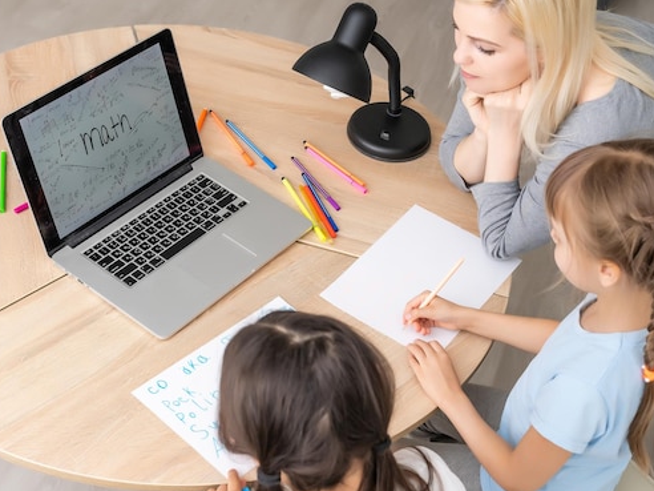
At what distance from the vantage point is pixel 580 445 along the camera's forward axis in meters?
1.16

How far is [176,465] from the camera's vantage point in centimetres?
114

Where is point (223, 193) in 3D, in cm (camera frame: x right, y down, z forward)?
(-18, -9, 150)

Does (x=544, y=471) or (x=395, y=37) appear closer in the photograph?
(x=544, y=471)

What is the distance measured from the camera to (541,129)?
142 centimetres

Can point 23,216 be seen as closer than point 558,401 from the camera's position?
No

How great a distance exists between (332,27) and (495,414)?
1934 millimetres

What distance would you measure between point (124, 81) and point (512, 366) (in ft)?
4.29

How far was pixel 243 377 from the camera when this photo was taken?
0.93 metres

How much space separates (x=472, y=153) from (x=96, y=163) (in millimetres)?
631

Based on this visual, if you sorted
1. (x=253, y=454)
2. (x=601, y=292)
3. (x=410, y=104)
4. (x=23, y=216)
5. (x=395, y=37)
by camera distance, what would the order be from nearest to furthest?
(x=253, y=454), (x=601, y=292), (x=23, y=216), (x=410, y=104), (x=395, y=37)

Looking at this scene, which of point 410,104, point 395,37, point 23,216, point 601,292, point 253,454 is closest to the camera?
point 253,454

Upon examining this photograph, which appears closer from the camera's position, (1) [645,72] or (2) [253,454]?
(2) [253,454]

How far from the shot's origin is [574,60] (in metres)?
1.38

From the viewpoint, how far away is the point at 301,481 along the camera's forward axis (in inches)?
38.3

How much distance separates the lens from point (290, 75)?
5.77ft

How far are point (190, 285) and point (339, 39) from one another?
18.6 inches

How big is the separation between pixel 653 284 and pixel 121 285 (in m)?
0.75

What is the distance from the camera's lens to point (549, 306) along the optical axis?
240 cm

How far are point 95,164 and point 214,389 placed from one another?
409 millimetres

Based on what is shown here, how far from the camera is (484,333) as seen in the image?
4.43 feet

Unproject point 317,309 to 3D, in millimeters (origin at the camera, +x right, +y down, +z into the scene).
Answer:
(-15, 98, 1346)

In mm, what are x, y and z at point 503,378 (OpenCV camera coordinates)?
(443, 335, 2219)
